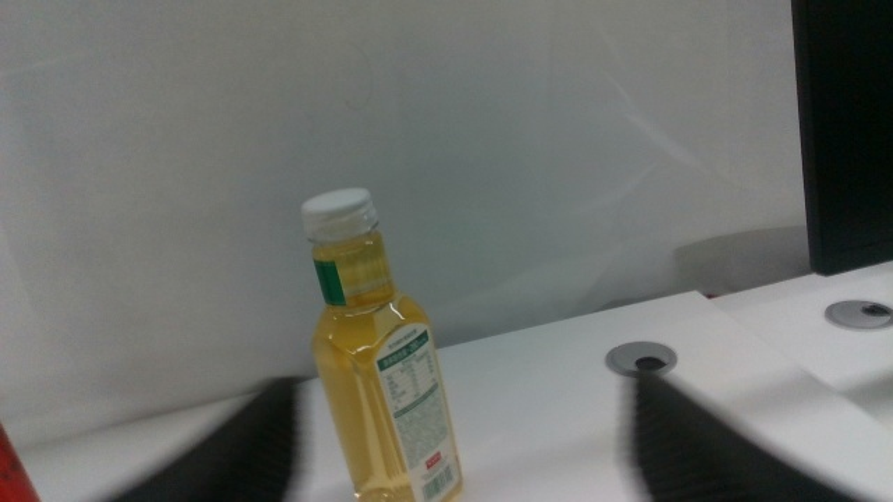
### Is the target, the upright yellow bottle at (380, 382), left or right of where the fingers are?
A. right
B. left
B

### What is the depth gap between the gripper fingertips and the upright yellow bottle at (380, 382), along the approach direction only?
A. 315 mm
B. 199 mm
B

